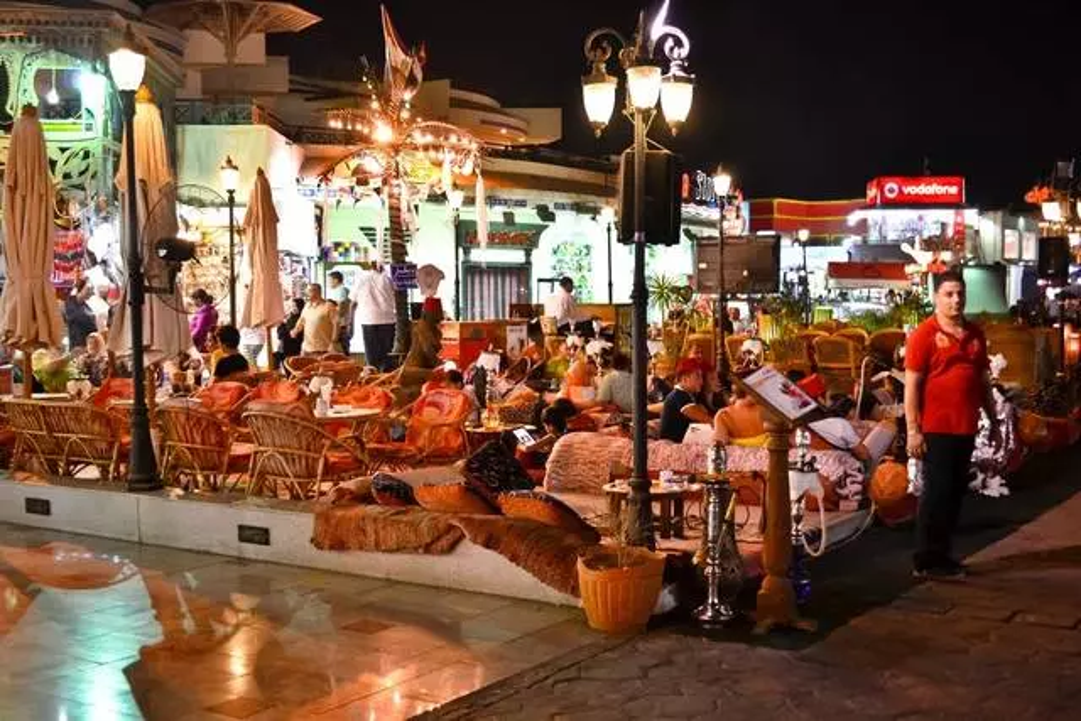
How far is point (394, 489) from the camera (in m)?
8.305
